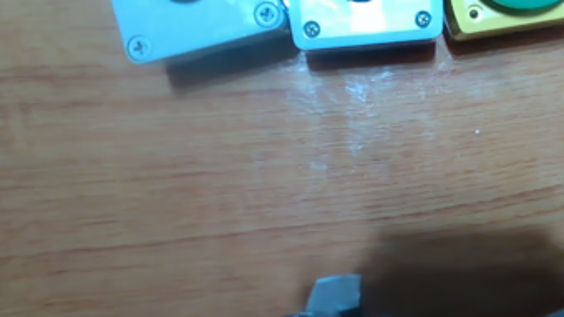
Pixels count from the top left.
Find the distance between the surface at (539, 4) and the camera. Answer in inches.
12.7 inches.
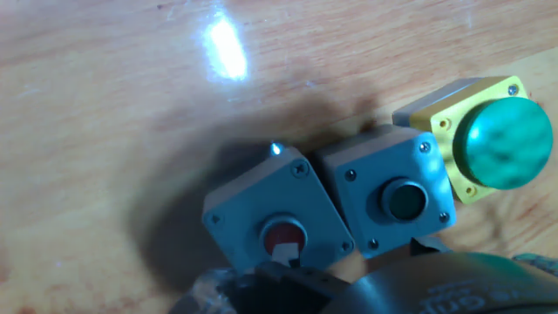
Find the distance between the surface at (540, 64) and the camera. Answer in inches.
13.4 inches.
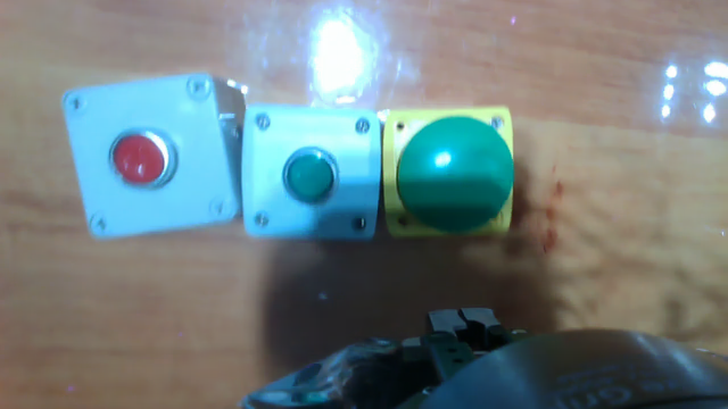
Find the distance between the surface at (137, 139) and the camera. Answer in inches.
9.6 inches.
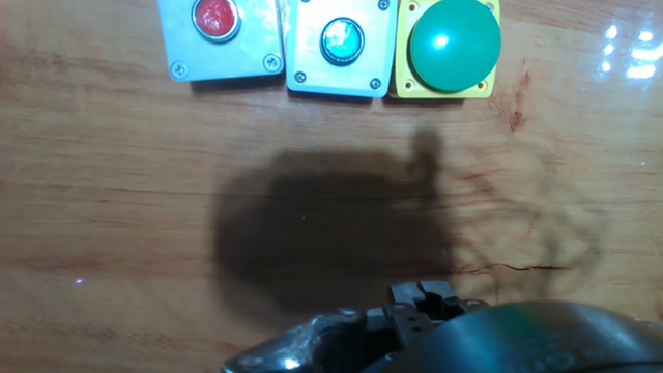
Find the distance between the surface at (304, 80) and the camera. Answer in inches.
12.7 inches.
